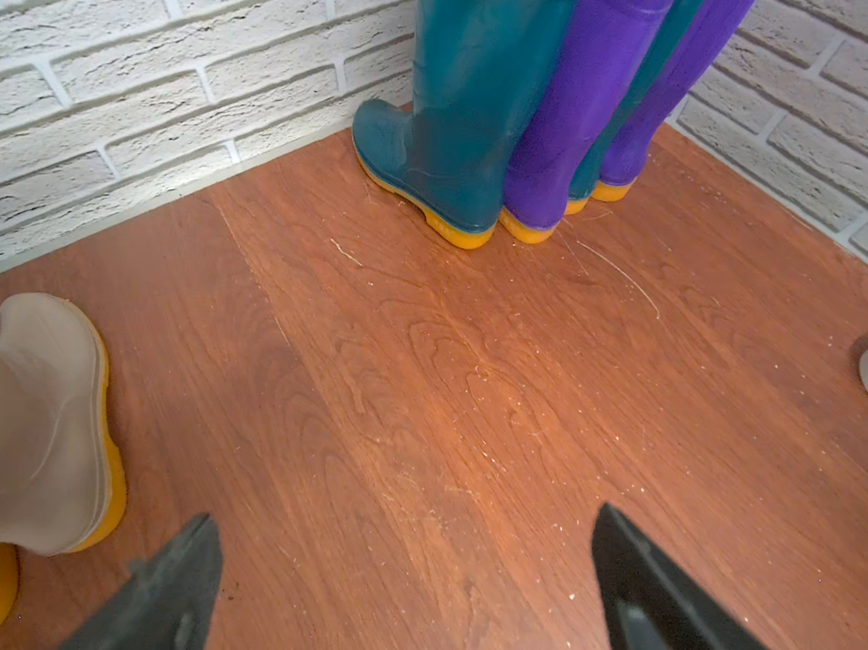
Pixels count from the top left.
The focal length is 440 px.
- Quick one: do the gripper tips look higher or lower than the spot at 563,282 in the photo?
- Lower
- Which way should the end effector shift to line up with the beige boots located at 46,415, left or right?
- Left
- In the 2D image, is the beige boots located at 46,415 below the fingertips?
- No
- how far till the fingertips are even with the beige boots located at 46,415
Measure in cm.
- ~17.7 cm
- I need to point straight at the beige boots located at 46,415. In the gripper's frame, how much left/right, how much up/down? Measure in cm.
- Left by 26.3 cm, down by 13.8 cm
